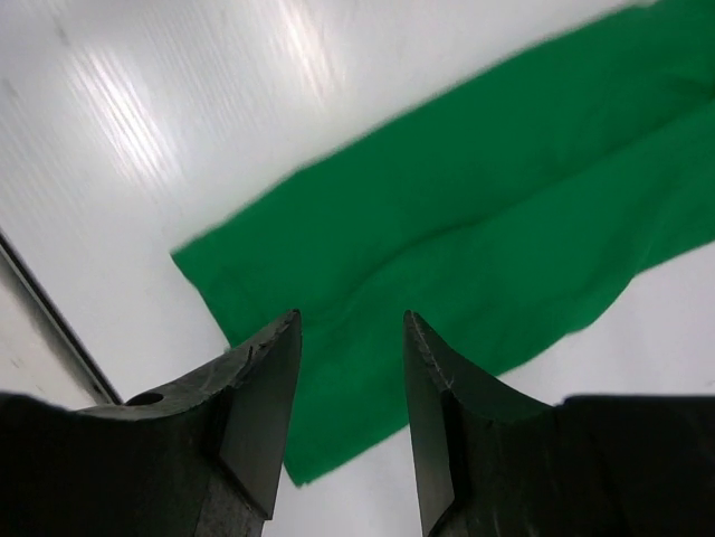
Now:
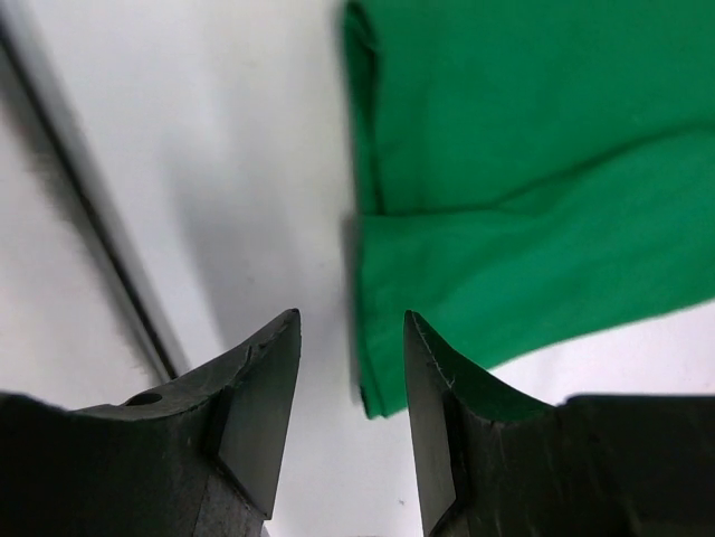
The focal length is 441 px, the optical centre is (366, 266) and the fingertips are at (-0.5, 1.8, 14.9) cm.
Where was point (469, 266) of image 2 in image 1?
[320, 361]
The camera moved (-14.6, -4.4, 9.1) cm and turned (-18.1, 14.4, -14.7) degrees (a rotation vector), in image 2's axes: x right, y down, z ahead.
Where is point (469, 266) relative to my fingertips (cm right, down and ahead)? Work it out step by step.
Same point in image 1: (320, 361)
Lens distortion: small
Without the rotation = (320, 361) rotated by (18.1, -14.4, 14.7) degrees = (198, 192)
Shift in x = 198 − 469 = -271 px
Pixels from centre = 198 − 366 = -168 px
Depth = (focal length × move right − pixels from centre × move ahead) ÷ shift = (441 × (-14.6) − (-168) × 9.1) ÷ (-271) = (-6438.6 − (-1528.8)) ÷ (-271) = -4909.8 ÷ (-271) = 18.1 cm
Right of the camera = (x − centre x) × depth ÷ focal length = (469 − 366) × 18.1 ÷ 441 = 4.2 cm
Down from the camera = (y − centre y) × depth ÷ focal length = (266 − 266) × 18.1 ÷ 441 = 0.0 cm
Offset = (right, down, depth) − fingertips = (4.2, 0.0, 18.1) − (-0.5, 1.8, 14.9) = (4.7, -1.8, 3.2) cm
Between the fingers? no
